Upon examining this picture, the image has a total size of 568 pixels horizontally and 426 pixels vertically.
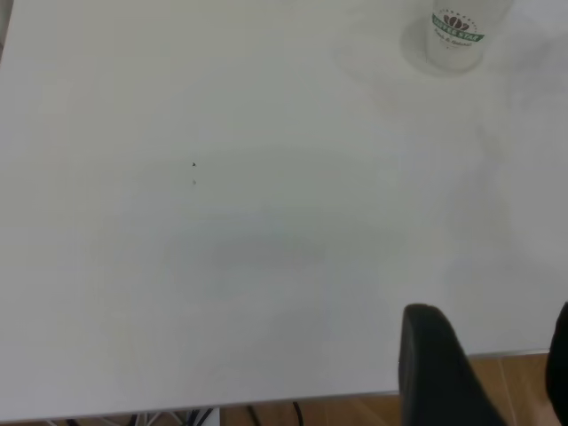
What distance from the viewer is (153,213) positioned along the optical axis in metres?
0.533

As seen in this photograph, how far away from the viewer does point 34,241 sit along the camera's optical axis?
0.523 m

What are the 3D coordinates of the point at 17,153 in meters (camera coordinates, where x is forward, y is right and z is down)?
(0.565, -0.280, -0.067)

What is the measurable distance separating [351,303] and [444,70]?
0.930 ft

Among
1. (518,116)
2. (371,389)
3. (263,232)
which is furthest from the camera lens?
(518,116)

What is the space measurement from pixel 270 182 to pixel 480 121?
22.8 centimetres

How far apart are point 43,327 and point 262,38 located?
0.380 meters

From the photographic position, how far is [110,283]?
0.504m

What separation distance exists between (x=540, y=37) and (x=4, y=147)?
1.931ft

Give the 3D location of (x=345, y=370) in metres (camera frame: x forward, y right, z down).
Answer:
(0.467, 0.047, 0.130)

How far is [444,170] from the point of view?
1.787 feet

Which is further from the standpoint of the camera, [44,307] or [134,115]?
[134,115]

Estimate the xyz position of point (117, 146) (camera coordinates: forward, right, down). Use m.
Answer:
(0.565, -0.178, -0.075)

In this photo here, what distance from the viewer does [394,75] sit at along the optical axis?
59.4cm

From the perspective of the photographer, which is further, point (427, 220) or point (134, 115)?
point (134, 115)

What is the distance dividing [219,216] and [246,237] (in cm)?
3.5

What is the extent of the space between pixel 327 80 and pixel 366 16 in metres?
0.101

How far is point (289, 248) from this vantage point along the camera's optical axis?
514 millimetres

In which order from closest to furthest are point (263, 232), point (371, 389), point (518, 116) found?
point (371, 389), point (263, 232), point (518, 116)

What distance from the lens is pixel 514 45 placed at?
607 millimetres

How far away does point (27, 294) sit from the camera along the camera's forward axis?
50.2 cm

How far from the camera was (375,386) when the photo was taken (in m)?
0.461

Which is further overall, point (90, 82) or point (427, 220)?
point (90, 82)
